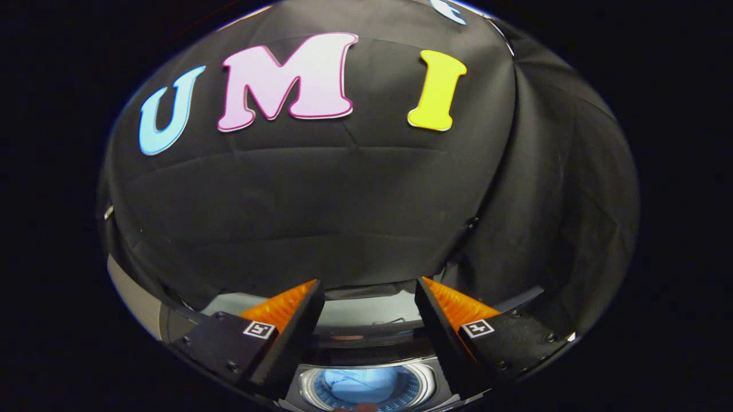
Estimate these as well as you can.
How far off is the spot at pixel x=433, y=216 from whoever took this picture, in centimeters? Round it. 61 cm or so.
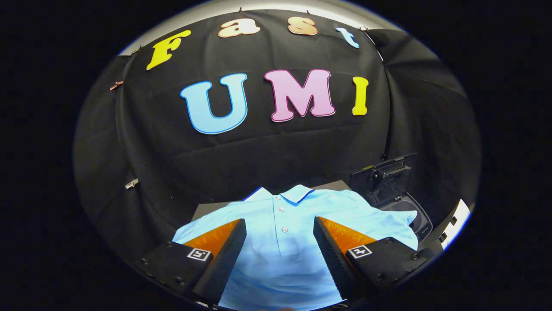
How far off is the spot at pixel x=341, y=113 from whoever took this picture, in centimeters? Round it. 71 cm or so.
